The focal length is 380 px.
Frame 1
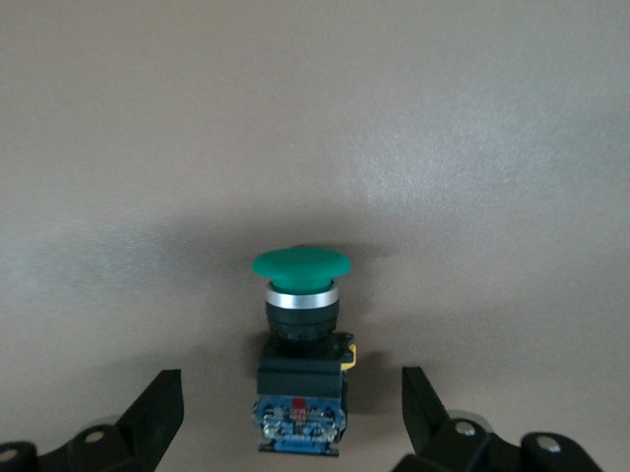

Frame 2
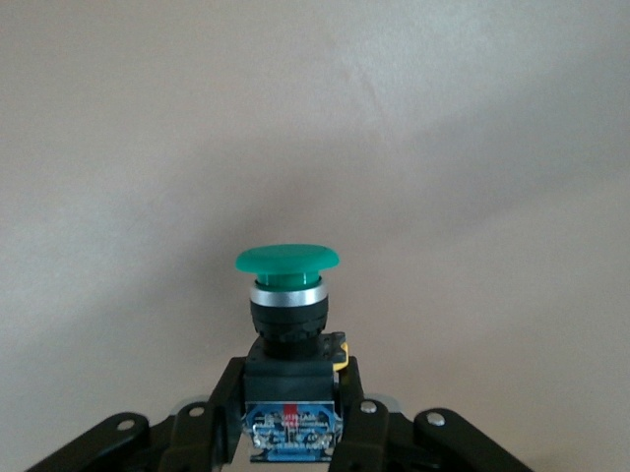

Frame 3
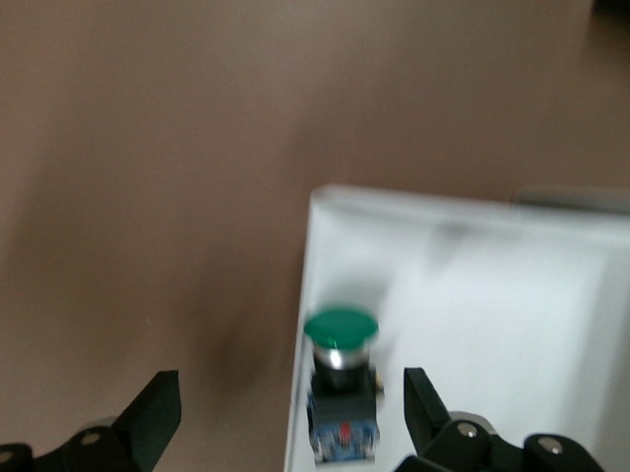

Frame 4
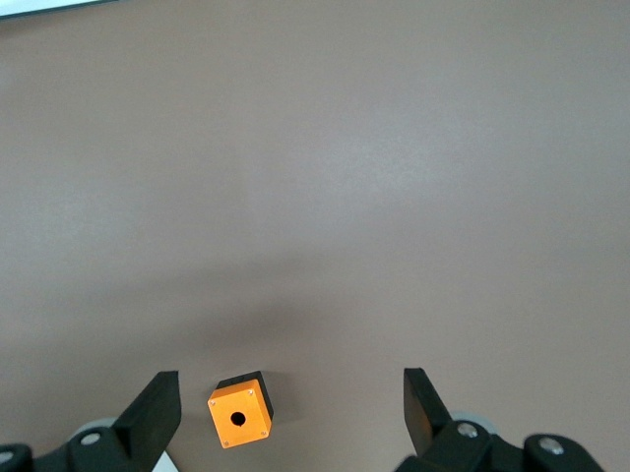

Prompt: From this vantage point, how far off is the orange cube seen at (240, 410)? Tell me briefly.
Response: Depth: 54.9 centimeters.

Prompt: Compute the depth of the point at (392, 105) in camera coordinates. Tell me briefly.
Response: 57.1 centimeters.

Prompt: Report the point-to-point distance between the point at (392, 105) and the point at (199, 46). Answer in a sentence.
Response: The distance is about 30.3 centimeters.

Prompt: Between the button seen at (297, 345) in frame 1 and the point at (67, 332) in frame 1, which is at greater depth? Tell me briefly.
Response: Probably the point at (67, 332) in frame 1.

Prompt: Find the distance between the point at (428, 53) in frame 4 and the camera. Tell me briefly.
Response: Approximately 56.3 centimeters.

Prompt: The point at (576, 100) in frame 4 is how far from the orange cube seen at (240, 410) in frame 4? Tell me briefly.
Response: 67.7 centimeters

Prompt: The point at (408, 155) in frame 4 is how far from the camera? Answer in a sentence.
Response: That's 57.8 centimeters.

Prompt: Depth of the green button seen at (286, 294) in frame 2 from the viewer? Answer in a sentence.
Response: That's 13.6 centimeters.

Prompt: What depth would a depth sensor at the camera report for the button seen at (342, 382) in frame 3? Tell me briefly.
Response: Looks like 25.0 centimeters.

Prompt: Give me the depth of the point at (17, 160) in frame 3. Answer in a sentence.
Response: That's 26.2 centimeters.

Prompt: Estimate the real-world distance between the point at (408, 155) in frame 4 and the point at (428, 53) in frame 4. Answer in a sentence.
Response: I'd say 15.3 centimeters.

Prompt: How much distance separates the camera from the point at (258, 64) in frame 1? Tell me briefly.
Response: Close to 16.3 centimeters.

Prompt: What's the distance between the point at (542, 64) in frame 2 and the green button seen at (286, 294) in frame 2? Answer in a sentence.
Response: The distance is about 23.7 centimeters.

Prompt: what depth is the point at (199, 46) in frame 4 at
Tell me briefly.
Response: About 56.9 centimeters.

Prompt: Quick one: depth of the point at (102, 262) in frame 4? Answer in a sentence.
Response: It's about 60.0 centimeters away.

